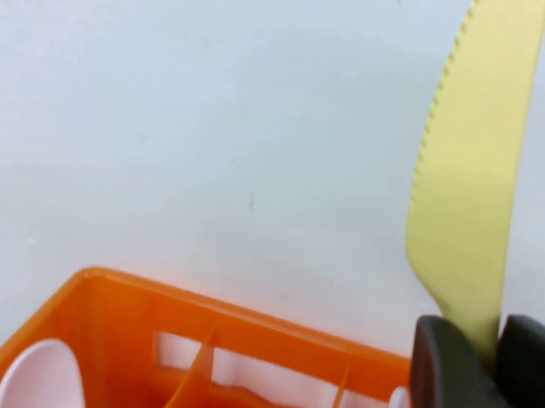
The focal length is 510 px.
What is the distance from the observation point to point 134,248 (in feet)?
0.910

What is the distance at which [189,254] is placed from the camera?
0.878ft

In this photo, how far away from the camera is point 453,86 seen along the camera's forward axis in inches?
4.20

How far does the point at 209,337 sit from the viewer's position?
0.823 feet

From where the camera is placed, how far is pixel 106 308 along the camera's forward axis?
0.265 meters

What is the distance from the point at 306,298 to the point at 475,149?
0.159 m

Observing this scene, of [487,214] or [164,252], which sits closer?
[487,214]

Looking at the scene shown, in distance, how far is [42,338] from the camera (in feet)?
0.741

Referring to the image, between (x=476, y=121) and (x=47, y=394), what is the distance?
16.0 centimetres

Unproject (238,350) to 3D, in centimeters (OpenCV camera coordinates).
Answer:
(-1.6, 6.7, 25.7)

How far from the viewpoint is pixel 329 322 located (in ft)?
0.850

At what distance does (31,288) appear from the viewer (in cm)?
31.7

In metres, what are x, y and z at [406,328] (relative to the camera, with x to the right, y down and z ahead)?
(0.064, 0.054, 0.245)

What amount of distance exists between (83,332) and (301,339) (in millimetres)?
109

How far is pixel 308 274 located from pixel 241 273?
0.035m

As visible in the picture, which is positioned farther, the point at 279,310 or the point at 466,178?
the point at 279,310

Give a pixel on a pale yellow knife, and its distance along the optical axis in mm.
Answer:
(468,178), 113 mm
